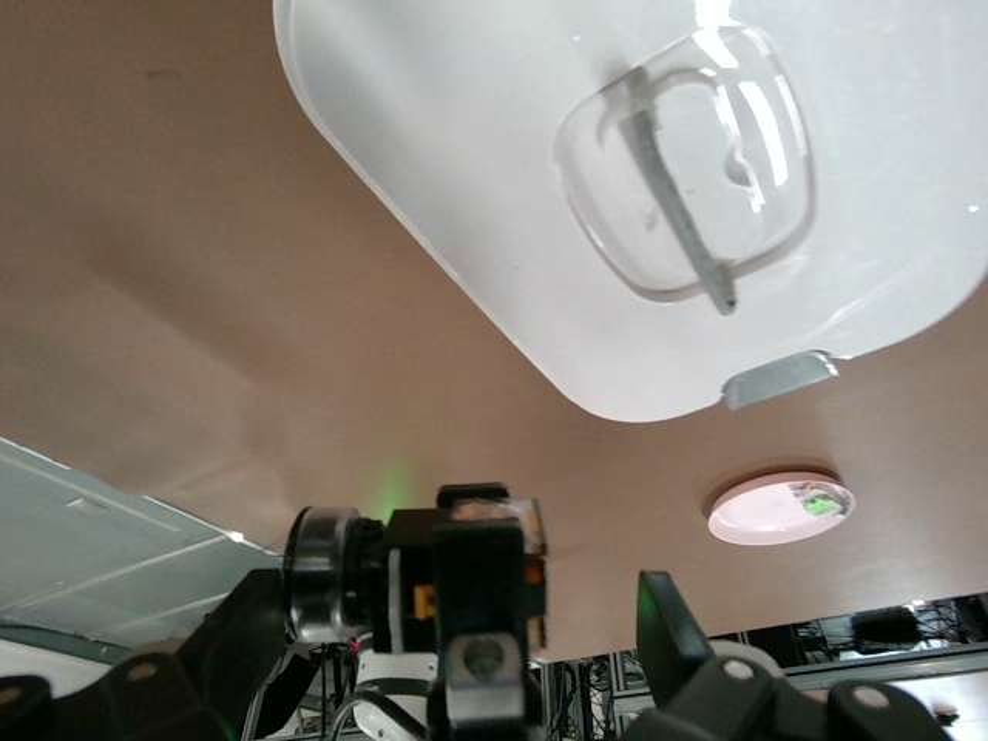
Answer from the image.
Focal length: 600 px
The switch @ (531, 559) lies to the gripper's right.
